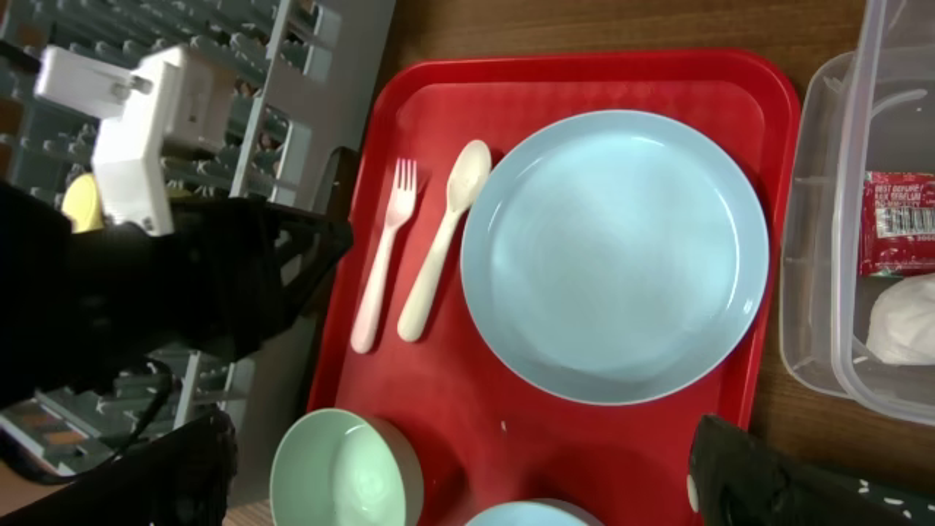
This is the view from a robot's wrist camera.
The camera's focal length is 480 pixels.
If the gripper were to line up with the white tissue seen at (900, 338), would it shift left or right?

For the white tissue seen at (900, 338), it's right.

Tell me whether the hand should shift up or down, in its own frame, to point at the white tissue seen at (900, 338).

In the gripper frame, pointing straight at the white tissue seen at (900, 338) requires the gripper to move down.

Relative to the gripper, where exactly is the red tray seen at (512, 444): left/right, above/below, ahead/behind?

Travel 3 cm to the right, 17 cm down and 17 cm forward.

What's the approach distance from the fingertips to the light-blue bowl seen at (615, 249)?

About 21 cm.

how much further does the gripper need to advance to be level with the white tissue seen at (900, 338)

11 cm ahead.

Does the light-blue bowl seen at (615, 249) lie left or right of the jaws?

Going by the photo, right.

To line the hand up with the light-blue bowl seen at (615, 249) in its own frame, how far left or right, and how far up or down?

In the gripper's own frame, pointing the fingers straight at the light-blue bowl seen at (615, 249) calls for a shift of 10 cm to the right and 5 cm down.

